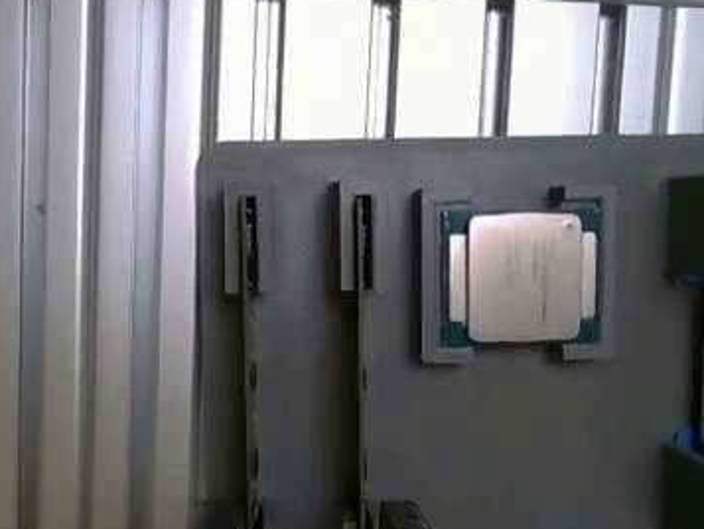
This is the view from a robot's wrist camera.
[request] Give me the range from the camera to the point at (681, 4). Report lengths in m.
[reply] 0.290 m
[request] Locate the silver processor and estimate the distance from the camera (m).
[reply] (523, 277), 0.261 m
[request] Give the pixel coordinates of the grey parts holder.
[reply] (503, 468)
